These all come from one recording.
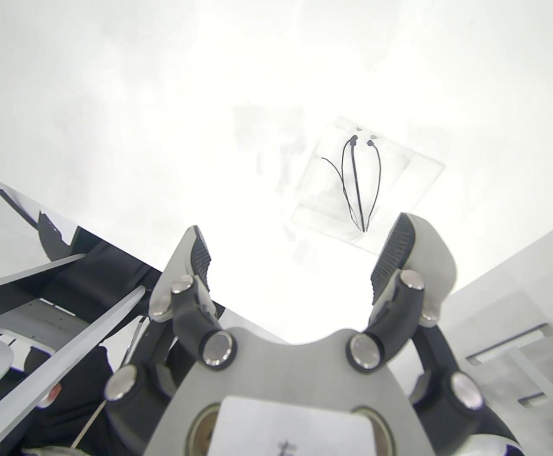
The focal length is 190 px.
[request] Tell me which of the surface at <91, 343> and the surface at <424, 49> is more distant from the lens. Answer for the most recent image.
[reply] Out of the surface at <91, 343> and the surface at <424, 49>, the one further from the camera is the surface at <91, 343>.
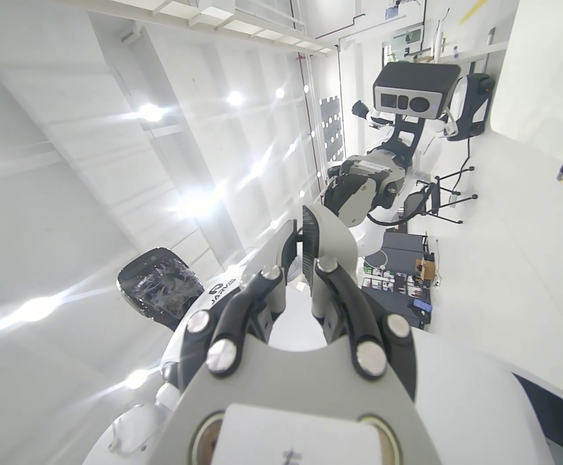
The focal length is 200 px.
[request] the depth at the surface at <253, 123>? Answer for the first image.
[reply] Seen from the camera, the surface at <253, 123> lies at a depth of 0.180 metres.
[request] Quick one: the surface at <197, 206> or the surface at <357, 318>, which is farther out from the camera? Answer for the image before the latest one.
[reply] Of the pair the surface at <357, 318> and the surface at <197, 206>, the one farther out is the surface at <357, 318>.
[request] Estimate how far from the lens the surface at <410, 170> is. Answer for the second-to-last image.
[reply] Measured from the camera, the surface at <410, 170> is 0.191 metres away.
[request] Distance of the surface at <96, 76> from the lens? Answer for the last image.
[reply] From the lens, the surface at <96, 76> is about 3.187 metres away.
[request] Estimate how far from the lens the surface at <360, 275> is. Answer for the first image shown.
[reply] From where the picture was taken, the surface at <360, 275> is about 0.243 metres away.
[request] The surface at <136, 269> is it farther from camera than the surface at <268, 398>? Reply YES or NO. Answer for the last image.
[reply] YES
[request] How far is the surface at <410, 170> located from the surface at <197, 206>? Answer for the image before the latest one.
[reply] Measured point to point, the surface at <410, 170> and the surface at <197, 206> are 0.228 metres apart.
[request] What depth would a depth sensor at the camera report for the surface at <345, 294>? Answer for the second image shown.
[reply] The depth of the surface at <345, 294> is 0.077 metres.
